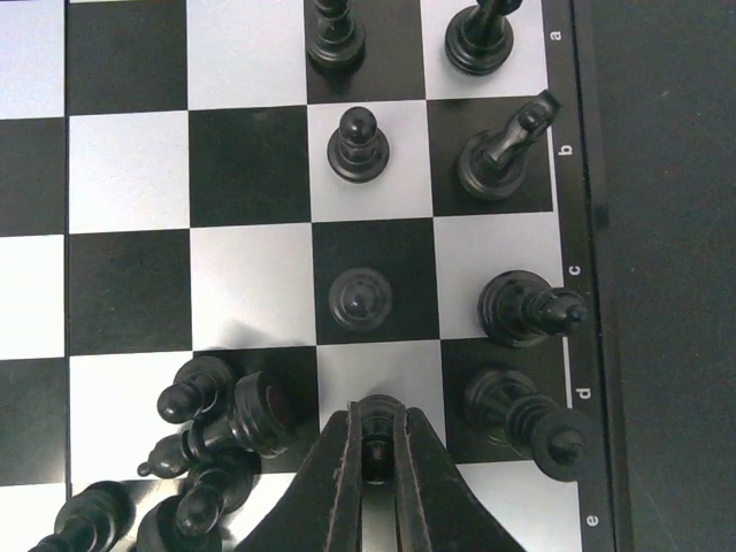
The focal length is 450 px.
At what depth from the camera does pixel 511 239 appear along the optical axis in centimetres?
11.7

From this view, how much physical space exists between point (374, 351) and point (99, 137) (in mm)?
91

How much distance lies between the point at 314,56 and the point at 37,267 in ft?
0.296

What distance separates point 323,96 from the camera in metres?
0.119

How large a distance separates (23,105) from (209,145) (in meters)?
0.051

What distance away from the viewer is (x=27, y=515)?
0.364ft

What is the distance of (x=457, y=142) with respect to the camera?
118 millimetres

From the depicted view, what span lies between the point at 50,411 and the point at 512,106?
0.143m

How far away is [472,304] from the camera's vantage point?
115mm

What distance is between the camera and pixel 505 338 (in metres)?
0.109

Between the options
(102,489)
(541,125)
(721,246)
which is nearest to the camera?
(541,125)

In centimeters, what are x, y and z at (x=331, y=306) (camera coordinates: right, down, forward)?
(-0.8, 0.7, 11.1)

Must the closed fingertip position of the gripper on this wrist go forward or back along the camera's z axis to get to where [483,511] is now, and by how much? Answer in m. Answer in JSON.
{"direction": "back", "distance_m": 0.041}

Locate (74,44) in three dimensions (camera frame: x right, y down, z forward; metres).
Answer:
(-0.078, -0.063, 0.120)

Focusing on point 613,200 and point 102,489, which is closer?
point 102,489

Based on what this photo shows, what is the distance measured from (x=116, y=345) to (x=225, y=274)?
0.033 m

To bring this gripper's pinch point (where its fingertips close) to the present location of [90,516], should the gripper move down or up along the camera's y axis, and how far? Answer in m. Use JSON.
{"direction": "down", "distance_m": 0.023}

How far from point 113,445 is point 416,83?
0.400 ft

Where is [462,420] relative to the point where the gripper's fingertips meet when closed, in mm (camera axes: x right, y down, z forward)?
(22, 3, 18)

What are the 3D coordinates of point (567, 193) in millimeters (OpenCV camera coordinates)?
(54, -22, 117)

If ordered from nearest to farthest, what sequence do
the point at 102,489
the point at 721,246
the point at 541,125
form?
the point at 541,125 < the point at 102,489 < the point at 721,246

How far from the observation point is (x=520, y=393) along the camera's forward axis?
102 millimetres

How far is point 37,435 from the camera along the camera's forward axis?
0.112 meters

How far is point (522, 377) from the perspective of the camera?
0.108 meters

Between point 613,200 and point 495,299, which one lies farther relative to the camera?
point 613,200

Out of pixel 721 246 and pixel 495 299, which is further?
pixel 721 246

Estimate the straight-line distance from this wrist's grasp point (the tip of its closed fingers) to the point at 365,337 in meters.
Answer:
0.026
